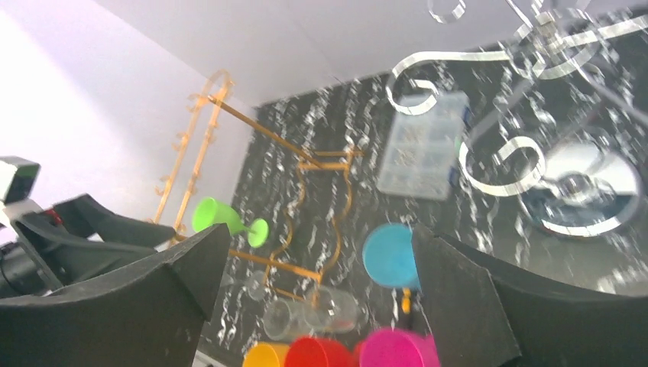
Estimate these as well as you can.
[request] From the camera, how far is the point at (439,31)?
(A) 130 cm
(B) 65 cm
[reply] B
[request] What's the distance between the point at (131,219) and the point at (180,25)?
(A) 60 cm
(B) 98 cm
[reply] A
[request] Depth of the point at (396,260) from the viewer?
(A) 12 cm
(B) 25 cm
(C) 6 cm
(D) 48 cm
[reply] D
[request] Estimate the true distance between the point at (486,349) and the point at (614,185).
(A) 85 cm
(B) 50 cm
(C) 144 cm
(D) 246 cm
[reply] B
